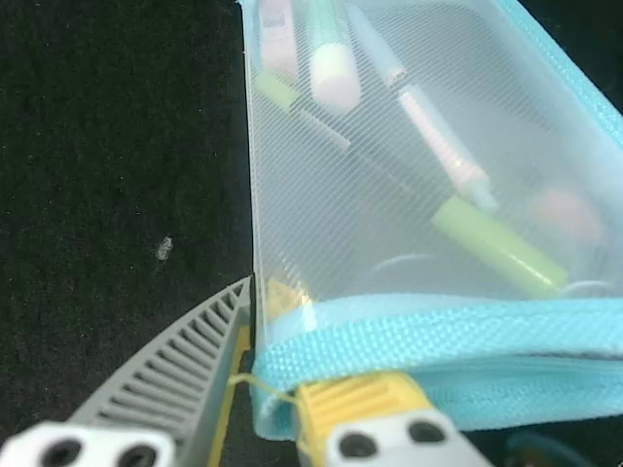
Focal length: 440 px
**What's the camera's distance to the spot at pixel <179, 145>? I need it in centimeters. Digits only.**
24.4

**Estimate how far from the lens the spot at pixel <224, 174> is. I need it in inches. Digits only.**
9.6

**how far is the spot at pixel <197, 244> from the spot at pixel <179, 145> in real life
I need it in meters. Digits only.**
0.056

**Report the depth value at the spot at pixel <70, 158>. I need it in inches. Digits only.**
9.6

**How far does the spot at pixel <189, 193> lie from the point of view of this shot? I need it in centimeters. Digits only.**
24.4

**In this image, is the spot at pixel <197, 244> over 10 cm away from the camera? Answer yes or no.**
Yes.

